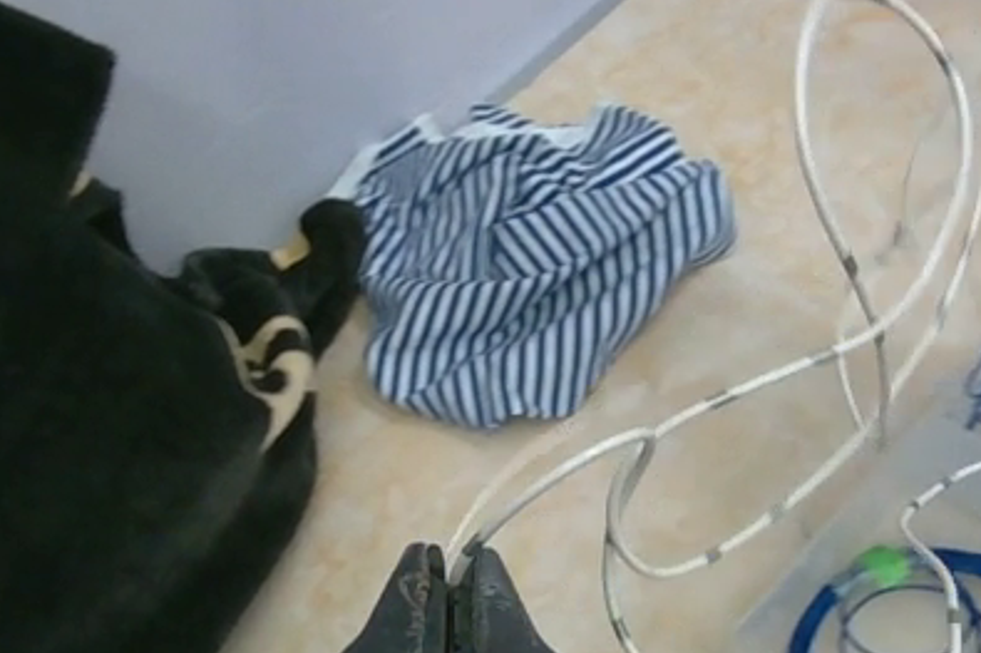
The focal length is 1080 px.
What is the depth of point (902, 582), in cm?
47.2
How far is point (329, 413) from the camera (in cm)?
60.8
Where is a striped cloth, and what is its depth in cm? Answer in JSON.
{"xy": [542, 224], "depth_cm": 59.1}
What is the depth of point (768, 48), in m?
0.715
